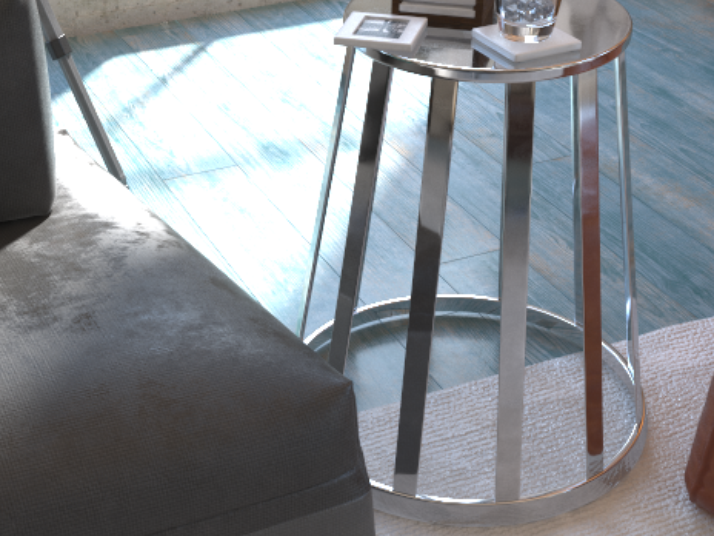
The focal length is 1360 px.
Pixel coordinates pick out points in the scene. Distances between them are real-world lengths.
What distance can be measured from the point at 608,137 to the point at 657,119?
5.9 inches

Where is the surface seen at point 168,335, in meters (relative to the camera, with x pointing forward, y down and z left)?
(1.52, 0.08, 0.21)

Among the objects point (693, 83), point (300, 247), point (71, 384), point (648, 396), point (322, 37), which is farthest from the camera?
point (322, 37)

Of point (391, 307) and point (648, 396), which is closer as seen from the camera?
point (648, 396)

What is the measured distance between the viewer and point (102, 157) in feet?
8.52

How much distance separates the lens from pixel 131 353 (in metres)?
1.48

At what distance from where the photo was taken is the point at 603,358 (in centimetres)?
215

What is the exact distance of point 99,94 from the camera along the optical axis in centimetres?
306

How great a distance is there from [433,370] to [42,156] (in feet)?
2.36

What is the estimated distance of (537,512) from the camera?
1.82 metres

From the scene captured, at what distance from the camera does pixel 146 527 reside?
4.60 feet

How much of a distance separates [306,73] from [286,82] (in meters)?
0.07

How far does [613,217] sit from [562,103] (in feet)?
1.72

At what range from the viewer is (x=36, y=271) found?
1.63 meters

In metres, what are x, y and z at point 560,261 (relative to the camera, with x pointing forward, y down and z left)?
(2.44, -0.01, -0.36)

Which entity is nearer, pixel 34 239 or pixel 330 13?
pixel 34 239

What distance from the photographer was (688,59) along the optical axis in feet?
10.7

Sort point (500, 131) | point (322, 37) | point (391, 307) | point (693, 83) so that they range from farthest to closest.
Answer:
point (322, 37)
point (693, 83)
point (500, 131)
point (391, 307)

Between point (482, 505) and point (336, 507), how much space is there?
35cm

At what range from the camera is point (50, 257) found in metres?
1.67

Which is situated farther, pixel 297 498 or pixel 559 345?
pixel 559 345

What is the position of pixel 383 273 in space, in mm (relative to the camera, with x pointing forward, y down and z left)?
(2395, 10, -46)

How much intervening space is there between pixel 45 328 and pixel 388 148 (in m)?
1.42
